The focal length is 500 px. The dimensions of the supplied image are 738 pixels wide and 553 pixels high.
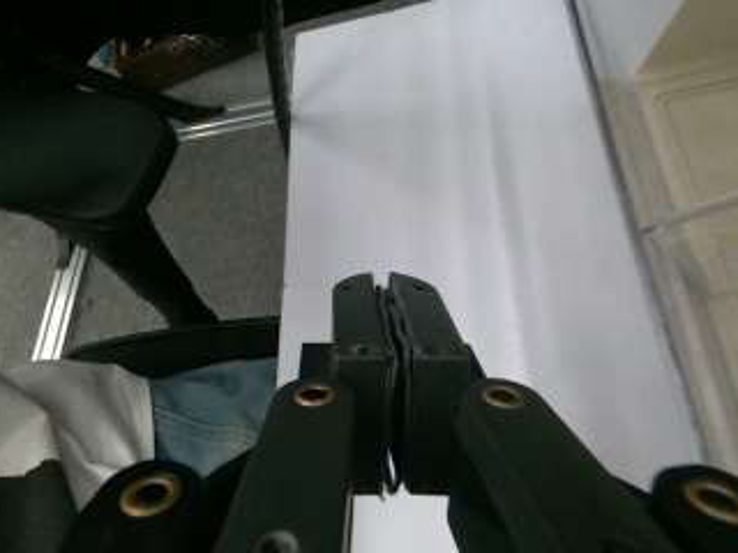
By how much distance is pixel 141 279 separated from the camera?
0.466m

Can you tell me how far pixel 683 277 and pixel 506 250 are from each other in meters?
0.078

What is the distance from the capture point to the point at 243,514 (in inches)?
1.99

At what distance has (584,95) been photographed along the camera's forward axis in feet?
0.959

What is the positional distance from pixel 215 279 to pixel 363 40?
81.4 cm

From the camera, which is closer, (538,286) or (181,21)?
(538,286)

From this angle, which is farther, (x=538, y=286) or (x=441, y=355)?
(x=538, y=286)

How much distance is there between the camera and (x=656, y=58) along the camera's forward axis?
0.279m

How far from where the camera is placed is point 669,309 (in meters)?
0.236

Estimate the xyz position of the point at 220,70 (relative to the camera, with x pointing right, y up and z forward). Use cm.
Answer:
(-40.9, 56.6, 134.1)

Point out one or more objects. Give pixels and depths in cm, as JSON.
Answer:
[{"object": "white table sheet", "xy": [441, 173], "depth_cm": 29.3}]

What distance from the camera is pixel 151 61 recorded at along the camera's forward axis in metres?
1.286

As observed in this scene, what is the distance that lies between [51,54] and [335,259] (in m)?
1.162

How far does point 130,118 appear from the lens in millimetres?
303

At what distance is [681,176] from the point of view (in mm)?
259

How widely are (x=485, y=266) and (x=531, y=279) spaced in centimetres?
2.3

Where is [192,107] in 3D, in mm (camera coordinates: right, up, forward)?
(-455, 436, 1253)
